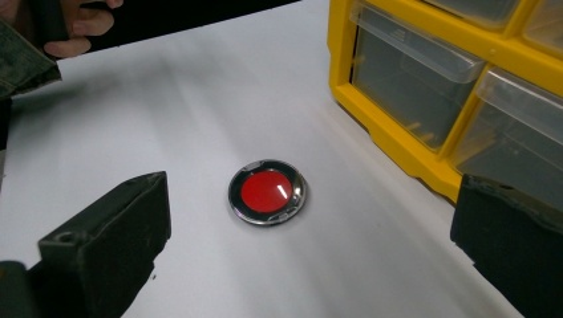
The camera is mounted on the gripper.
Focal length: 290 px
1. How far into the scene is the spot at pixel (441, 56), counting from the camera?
17.8 centimeters
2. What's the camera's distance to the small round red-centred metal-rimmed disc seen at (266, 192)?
22.9 centimeters
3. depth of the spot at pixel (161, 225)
8.4 centimeters
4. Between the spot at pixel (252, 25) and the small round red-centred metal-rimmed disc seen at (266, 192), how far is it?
32.8 centimeters
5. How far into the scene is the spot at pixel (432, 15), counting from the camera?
17.7 centimeters
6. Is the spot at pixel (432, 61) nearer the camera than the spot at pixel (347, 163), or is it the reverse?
the spot at pixel (432, 61)
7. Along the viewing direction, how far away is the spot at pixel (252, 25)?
45.4 centimeters
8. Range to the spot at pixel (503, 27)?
15.0 centimeters
